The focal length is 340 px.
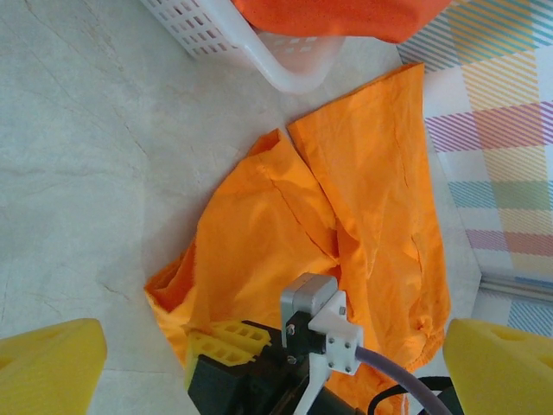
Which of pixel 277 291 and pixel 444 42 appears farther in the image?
pixel 444 42

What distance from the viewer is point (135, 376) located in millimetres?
257

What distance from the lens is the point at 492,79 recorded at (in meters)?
0.488

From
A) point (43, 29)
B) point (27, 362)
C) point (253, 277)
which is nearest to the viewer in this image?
point (27, 362)

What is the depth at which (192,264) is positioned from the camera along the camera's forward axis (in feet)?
0.882

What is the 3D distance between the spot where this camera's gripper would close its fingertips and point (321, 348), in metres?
0.104

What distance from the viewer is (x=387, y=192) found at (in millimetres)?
486

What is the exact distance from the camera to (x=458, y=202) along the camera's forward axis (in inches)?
29.08

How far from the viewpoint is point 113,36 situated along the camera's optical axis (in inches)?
9.09

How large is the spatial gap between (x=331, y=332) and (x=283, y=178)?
0.189 m

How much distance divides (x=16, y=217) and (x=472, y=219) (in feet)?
2.713

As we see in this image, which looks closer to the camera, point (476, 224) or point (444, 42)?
point (444, 42)

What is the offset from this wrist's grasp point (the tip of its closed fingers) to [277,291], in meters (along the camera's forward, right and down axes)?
(0.247, 0.005, 0.048)

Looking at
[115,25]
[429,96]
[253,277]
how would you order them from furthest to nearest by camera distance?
[429,96], [253,277], [115,25]

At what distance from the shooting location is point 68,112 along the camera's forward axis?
21.5cm

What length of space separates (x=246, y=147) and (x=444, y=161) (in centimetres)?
49.7

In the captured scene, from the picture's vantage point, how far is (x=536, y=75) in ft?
1.497

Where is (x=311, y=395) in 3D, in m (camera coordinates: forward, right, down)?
(0.207, 0.024, 0.115)

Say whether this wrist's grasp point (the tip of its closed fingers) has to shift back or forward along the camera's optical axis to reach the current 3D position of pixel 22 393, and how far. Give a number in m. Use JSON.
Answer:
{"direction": "back", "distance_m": 0.028}

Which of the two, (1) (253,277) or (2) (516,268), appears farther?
(2) (516,268)

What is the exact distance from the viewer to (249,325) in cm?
26.4

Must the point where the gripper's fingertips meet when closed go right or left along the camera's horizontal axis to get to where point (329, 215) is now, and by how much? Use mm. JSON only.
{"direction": "right", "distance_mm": 67}

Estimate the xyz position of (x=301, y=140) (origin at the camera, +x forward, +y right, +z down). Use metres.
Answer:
(0.363, 0.032, -0.073)

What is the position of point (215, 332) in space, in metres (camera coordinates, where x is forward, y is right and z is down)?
(0.258, -0.043, 0.094)

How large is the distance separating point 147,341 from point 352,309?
9.85 inches

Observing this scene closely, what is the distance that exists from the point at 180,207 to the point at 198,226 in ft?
0.068

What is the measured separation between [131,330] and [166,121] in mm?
161
